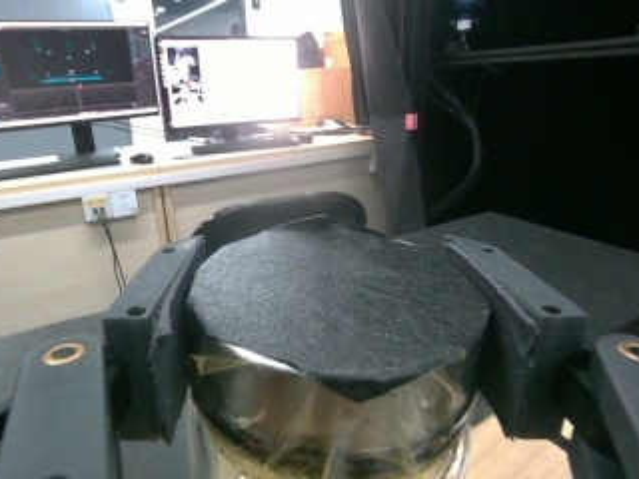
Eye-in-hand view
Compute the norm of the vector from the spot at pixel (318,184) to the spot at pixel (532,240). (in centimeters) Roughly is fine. 141 centimeters
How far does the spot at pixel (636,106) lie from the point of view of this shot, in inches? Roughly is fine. 45 inches
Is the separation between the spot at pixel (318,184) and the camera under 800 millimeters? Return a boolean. false
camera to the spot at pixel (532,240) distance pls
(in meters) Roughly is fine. 0.42 meters
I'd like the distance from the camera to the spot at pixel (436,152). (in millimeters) 1559 millimeters
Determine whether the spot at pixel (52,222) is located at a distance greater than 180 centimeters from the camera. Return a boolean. false
